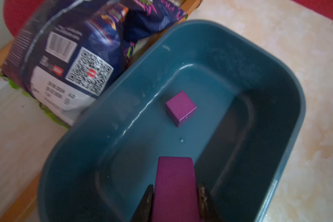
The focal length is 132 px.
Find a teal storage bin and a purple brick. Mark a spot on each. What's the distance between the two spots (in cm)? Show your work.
Teal storage bin: pixel (271, 92), depth ≈ 15.7 cm
Purple brick: pixel (175, 179), depth ≈ 8.6 cm
Offset in the image plane ≈ 13.3 cm
Depth offset = 15.7 - 8.6 = 7.1 cm
Distance = sqrt(offset in the image plane^2 + depth offset^2) = sqrt(13.3^2 + 7.1^2) = 15.1 cm
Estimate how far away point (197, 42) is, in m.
0.175
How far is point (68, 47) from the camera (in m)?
0.123
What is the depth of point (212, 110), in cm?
19.0
